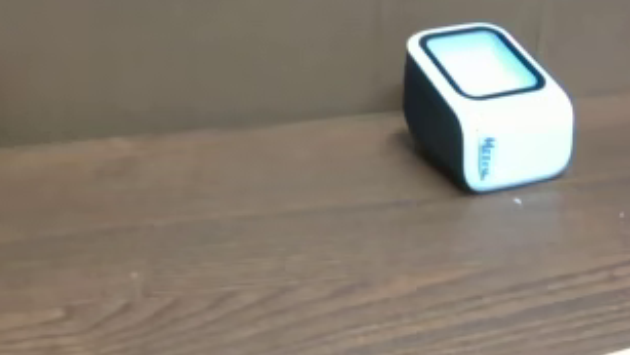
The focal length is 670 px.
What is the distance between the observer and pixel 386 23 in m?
0.606

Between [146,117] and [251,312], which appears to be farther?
[146,117]

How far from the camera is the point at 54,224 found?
468 mm

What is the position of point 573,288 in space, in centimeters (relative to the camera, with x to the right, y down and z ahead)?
(14.8, 6.5, 40.7)

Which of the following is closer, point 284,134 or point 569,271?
point 569,271

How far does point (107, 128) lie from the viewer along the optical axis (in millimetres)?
606

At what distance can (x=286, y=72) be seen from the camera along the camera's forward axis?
2.005 ft

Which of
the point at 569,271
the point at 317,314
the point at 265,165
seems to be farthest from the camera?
the point at 265,165

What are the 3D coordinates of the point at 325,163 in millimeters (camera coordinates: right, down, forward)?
(6, -11, 553)

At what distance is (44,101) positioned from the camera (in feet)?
1.918

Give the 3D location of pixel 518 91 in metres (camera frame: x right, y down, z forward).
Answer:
(0.141, -0.060, 0.500)

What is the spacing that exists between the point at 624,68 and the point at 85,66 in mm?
495

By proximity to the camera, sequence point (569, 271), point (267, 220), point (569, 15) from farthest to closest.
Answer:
point (569, 15)
point (267, 220)
point (569, 271)

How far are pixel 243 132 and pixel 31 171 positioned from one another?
0.625ft

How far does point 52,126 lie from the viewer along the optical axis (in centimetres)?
59.5

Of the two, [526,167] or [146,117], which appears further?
[146,117]

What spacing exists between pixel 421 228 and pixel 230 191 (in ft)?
0.480

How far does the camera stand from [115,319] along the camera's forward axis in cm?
37.7

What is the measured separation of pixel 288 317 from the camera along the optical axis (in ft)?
1.246

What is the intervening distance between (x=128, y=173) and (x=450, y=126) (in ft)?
0.842

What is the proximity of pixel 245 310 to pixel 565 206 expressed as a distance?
244 mm

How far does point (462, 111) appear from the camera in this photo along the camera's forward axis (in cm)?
48.1

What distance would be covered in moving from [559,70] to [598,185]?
0.173 meters
